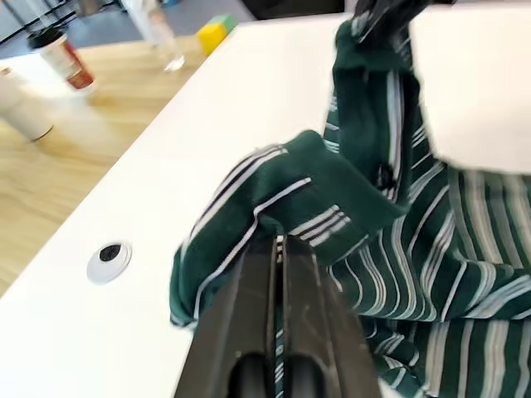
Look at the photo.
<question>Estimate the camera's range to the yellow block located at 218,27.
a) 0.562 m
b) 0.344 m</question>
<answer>a)</answer>
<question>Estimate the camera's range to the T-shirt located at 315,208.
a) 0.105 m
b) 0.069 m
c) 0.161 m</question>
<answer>a)</answer>
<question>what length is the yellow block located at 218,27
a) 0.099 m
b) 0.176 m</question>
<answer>a)</answer>
